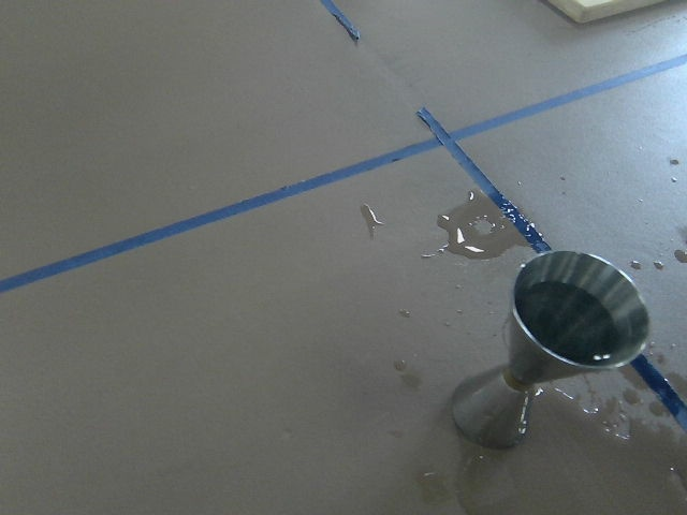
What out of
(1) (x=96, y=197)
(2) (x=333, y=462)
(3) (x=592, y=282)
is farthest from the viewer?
(1) (x=96, y=197)

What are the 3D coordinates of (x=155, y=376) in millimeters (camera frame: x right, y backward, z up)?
(-105, -277, -64)

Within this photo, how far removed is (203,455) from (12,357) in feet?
0.418

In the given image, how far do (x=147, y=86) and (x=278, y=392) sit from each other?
297mm

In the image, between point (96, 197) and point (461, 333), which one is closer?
point (461, 333)

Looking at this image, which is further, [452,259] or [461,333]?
[452,259]

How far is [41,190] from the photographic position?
354mm

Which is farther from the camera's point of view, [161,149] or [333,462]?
[161,149]

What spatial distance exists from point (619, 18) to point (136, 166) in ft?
1.583

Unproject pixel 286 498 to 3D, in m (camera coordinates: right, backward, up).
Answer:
(-0.028, -0.243, -0.116)

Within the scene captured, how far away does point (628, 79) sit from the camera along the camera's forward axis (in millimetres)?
442

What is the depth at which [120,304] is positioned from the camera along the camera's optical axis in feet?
0.994

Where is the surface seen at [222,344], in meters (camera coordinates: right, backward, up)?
(-0.070, -0.289, -0.049)

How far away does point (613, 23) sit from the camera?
1.621ft

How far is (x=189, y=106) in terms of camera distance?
1.341 ft

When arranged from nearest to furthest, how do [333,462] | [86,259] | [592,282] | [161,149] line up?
1. [592,282]
2. [333,462]
3. [86,259]
4. [161,149]

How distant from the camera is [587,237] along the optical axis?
33.9 cm

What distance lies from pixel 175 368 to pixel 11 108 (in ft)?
0.927

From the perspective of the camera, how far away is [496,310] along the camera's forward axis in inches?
12.02

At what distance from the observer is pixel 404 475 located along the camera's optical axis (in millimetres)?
250

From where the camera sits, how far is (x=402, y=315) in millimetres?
302

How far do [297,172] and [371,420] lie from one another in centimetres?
18.9

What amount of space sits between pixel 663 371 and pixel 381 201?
0.201 metres
